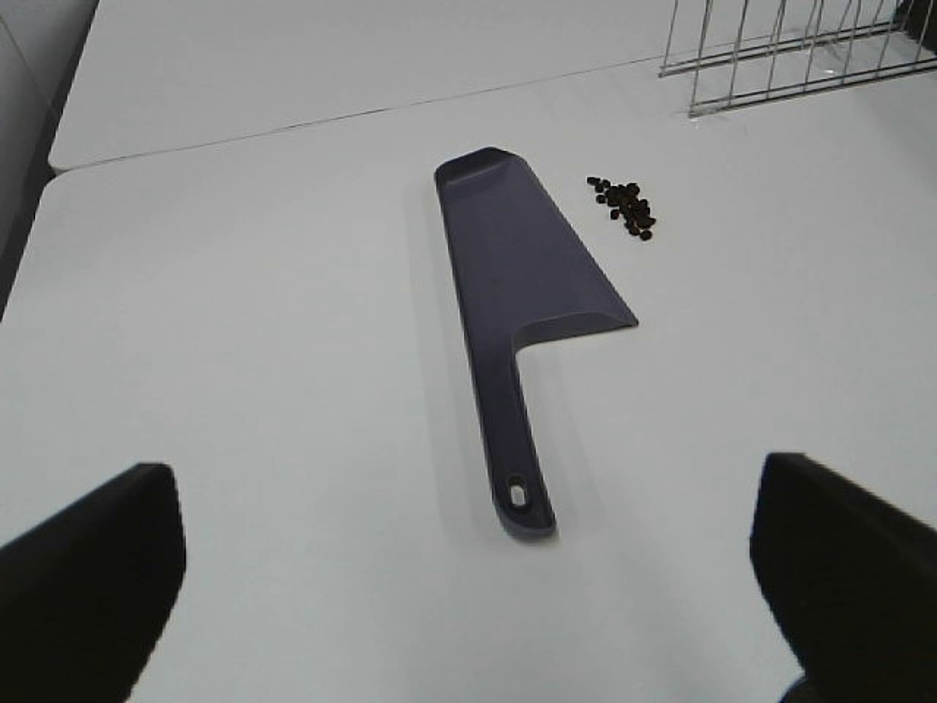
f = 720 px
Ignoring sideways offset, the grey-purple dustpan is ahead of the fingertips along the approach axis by 39.3 centimetres.
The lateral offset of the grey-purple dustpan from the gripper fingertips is 4.6 centimetres to the right.
